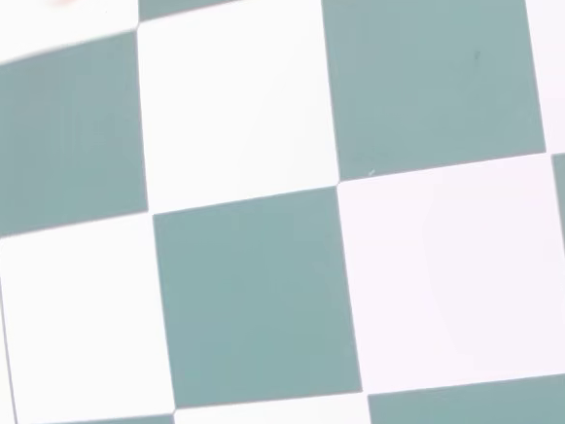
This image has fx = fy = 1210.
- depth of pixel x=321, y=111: 21 centimetres
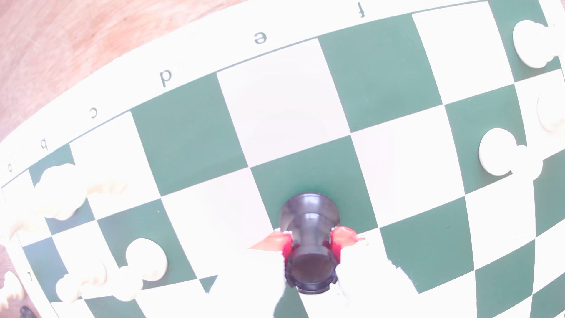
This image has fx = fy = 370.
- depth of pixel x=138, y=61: 12 centimetres
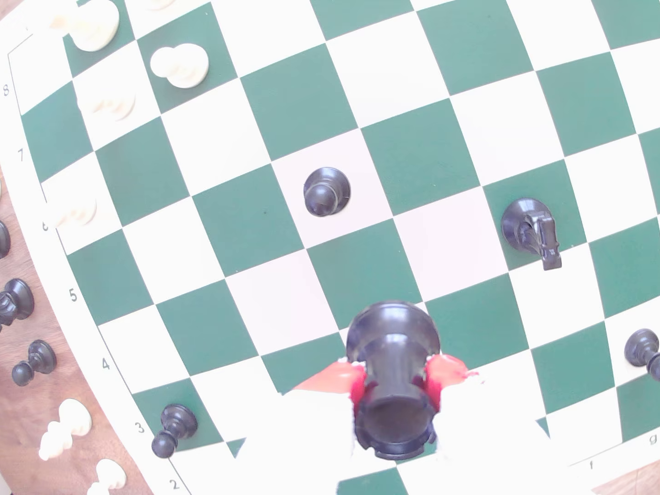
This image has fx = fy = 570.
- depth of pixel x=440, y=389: 10 centimetres
